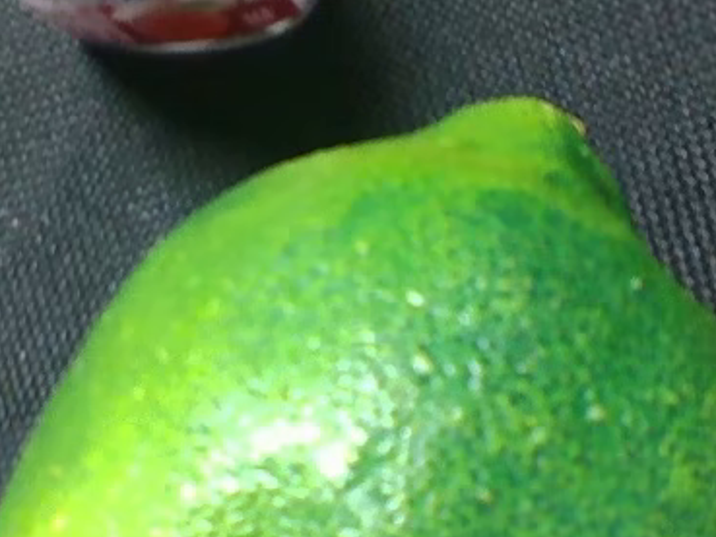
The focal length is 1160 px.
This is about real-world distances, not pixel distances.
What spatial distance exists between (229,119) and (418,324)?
3.76 inches

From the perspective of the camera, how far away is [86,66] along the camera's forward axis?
0.174 metres

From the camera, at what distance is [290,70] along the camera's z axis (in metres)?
0.169

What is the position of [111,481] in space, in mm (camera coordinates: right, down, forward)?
(-17, 15, 80)

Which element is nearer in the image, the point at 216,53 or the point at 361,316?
the point at 361,316

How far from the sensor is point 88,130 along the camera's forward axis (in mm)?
173

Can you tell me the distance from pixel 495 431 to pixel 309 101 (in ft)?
0.318

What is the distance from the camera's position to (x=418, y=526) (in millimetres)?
77

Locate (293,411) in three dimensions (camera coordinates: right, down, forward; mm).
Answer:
(-4, 10, 79)

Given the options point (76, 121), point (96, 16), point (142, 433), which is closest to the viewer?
point (142, 433)

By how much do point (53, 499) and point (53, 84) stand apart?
0.345 feet

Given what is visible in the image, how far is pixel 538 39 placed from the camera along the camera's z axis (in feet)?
0.539

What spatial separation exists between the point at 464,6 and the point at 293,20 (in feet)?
0.078

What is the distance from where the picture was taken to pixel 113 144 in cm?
17.2

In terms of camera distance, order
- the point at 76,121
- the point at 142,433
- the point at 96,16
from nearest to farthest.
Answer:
the point at 142,433 → the point at 96,16 → the point at 76,121

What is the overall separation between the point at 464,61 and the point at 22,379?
3.10 inches

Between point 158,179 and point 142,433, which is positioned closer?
point 142,433

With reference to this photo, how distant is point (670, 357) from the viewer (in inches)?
3.39

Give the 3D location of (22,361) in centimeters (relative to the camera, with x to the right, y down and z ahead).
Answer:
(-5.0, 1.4, 17.1)

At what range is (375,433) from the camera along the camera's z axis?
78mm

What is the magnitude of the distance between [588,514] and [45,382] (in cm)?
11.0

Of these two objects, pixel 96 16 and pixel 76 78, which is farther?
pixel 76 78

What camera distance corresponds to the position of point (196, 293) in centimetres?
8.6
